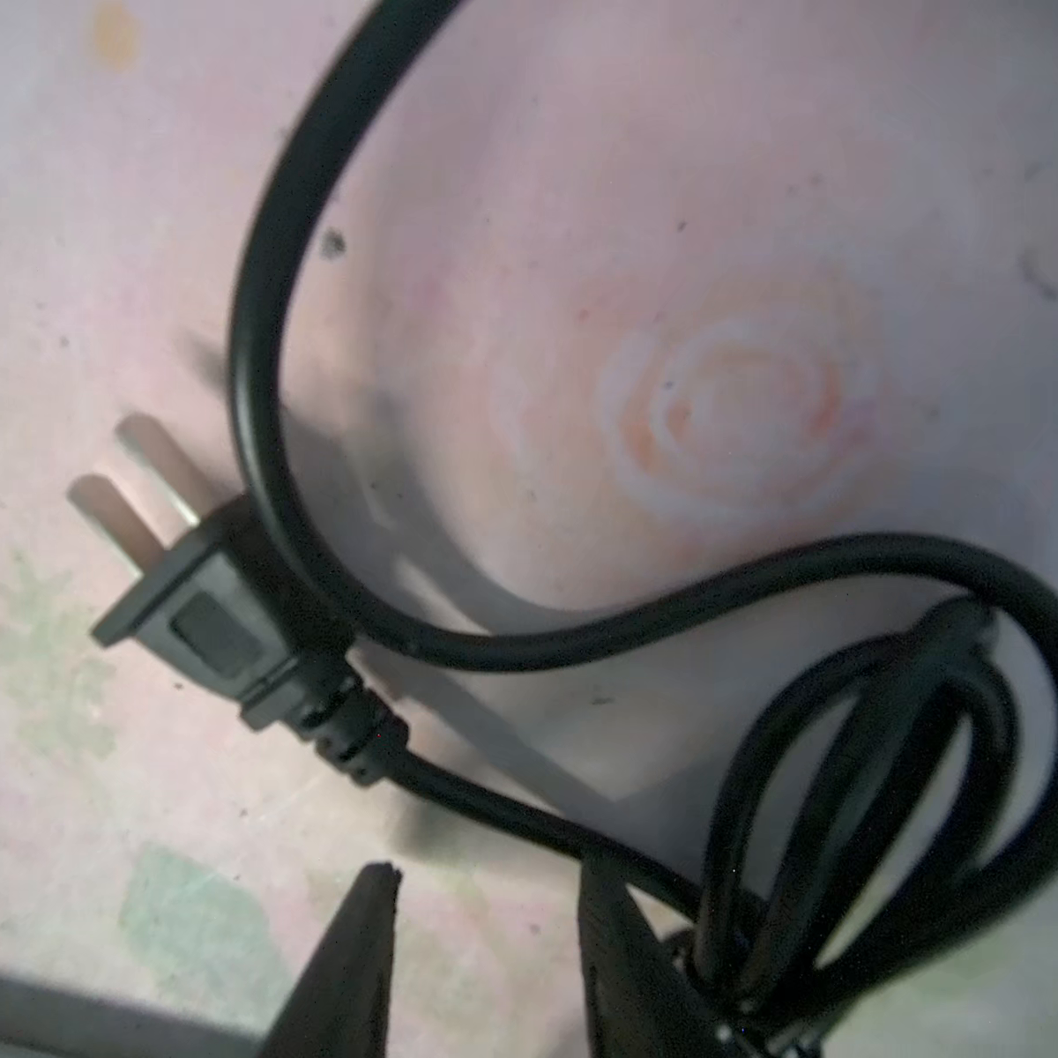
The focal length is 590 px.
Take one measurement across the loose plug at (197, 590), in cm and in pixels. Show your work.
Real size ≈ 6.1 cm
Endpoints: (73, 485), (393, 756)
Size in pixels = √((393 - 73)² + (756 - 485)²) = 419 px
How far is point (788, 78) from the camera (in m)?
0.07
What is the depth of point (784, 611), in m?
0.09
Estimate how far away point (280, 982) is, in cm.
11.6
